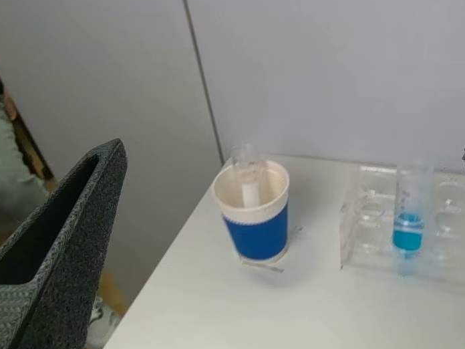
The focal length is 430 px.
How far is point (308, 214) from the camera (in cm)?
55.0
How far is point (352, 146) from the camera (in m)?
0.592
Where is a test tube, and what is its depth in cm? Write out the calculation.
Location: (406, 215)
Opposite edges: (395, 205), (428, 207)
Size in the image = sqrt((428 - 395)^2 + (207 - 205)^2) = 33 px
Actual size ≈ 3.6 cm
Distance = focal length * actual size / size in the image = 430 * 3.6 / 33 = 46.9 cm
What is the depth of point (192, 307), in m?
0.455
